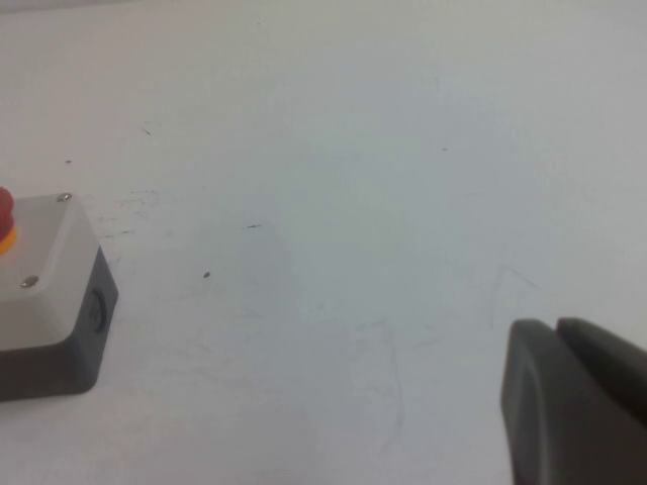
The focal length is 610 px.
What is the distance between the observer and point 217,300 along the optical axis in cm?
32.6

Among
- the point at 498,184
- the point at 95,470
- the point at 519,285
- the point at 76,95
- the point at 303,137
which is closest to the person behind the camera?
the point at 95,470

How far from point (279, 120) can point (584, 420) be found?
1.400ft

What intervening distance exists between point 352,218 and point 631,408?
12.02 inches

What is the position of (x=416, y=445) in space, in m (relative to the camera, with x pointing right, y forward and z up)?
(0.041, 0.253, -0.081)

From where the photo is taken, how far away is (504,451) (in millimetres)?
247

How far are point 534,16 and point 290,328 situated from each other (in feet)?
1.417

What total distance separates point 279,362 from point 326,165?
0.169 meters

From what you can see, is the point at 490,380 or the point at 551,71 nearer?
the point at 490,380

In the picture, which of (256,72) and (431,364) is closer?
(431,364)

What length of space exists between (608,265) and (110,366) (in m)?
0.257

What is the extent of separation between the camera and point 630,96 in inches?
17.64

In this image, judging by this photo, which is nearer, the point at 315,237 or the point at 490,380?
the point at 490,380

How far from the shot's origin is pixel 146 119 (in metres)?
0.487

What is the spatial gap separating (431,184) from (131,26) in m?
0.412

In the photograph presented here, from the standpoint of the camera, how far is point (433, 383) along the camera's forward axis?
0.275m

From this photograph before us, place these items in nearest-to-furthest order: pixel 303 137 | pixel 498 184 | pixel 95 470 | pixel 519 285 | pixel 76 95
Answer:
pixel 95 470 → pixel 519 285 → pixel 498 184 → pixel 303 137 → pixel 76 95

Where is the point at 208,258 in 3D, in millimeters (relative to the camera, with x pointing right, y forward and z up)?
(-62, 353, -5)

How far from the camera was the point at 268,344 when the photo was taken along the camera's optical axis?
30.0 cm

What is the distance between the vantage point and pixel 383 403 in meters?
0.269

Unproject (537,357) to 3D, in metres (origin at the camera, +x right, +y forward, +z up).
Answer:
(0.032, 0.089, -0.016)

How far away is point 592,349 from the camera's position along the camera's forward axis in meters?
0.093

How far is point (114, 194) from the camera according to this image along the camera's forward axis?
0.411 meters
